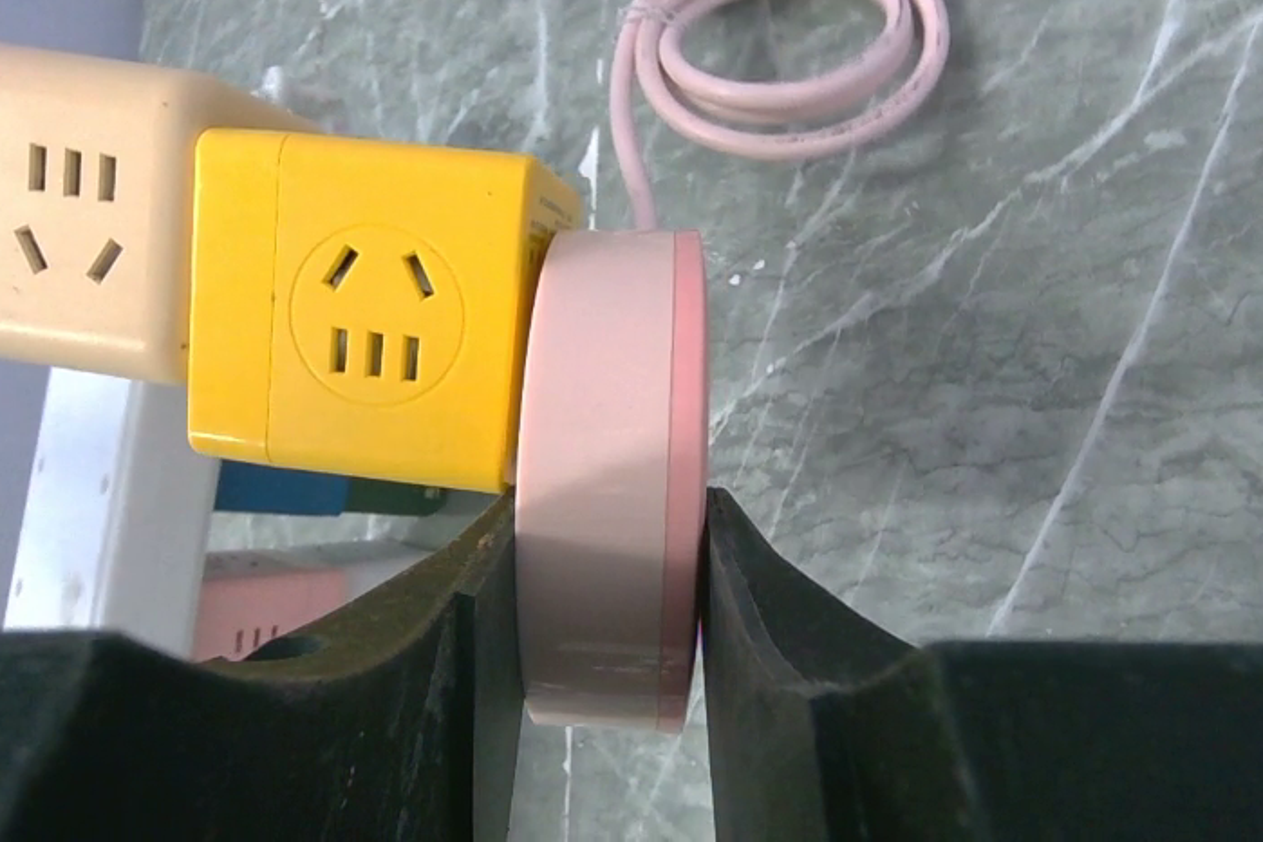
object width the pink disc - 29 mm.
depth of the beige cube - 134 mm.
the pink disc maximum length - 83 mm.
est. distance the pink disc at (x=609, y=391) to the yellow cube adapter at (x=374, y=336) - 43 mm.
